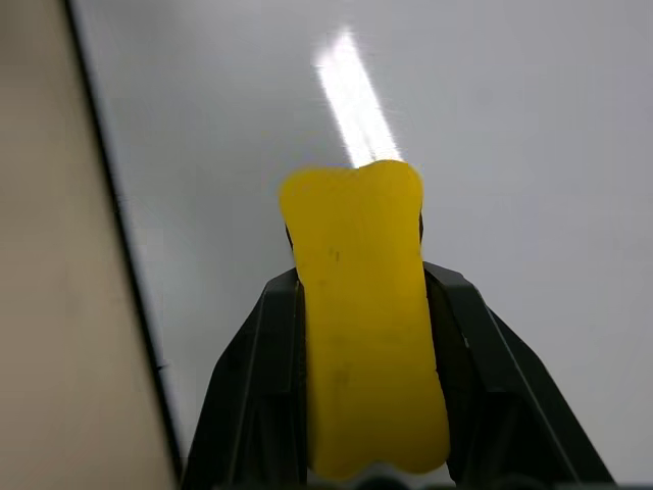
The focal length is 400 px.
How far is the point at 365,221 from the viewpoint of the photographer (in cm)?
8.5

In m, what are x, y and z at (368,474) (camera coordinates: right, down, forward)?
(0.008, 0.039, 0.069)

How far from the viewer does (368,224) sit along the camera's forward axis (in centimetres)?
8.5

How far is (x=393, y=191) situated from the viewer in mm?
88

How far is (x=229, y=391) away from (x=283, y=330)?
0.042 ft

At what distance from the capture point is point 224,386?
6.1cm

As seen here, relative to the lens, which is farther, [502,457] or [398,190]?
[398,190]

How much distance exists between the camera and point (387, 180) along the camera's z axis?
0.291 feet

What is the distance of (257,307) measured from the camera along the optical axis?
2.98 inches

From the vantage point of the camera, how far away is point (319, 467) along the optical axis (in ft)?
0.223

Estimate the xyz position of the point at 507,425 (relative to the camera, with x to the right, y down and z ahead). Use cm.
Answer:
(2.8, 2.8, 6.1)

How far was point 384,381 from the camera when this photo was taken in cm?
7.3

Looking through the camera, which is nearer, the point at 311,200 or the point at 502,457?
the point at 502,457

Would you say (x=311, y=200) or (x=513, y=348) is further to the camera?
(x=311, y=200)

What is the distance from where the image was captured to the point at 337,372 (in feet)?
0.239

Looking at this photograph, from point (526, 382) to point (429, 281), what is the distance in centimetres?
2.8

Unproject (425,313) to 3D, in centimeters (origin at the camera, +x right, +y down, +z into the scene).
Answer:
(2.0, 1.3, 7.6)
